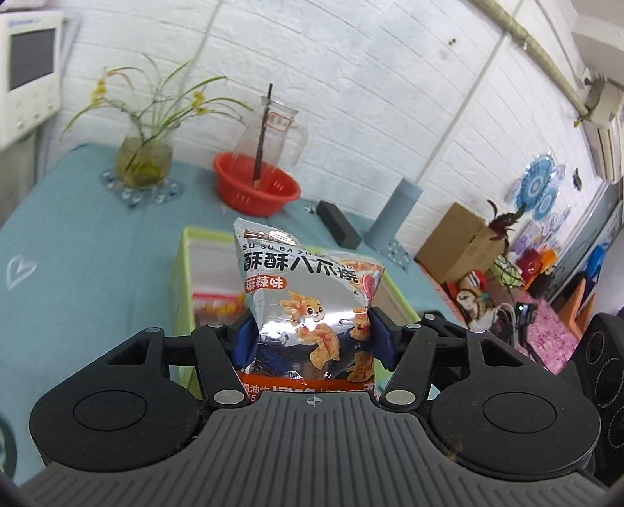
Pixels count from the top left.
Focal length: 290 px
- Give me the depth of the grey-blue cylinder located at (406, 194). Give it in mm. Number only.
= 643
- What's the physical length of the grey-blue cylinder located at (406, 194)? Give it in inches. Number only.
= 7.2
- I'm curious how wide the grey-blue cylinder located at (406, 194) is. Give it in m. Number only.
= 0.059
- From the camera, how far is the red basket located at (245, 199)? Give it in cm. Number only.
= 51.7
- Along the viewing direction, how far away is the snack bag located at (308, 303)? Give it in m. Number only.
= 0.131
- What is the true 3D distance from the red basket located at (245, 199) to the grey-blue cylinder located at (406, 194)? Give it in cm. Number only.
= 35.9
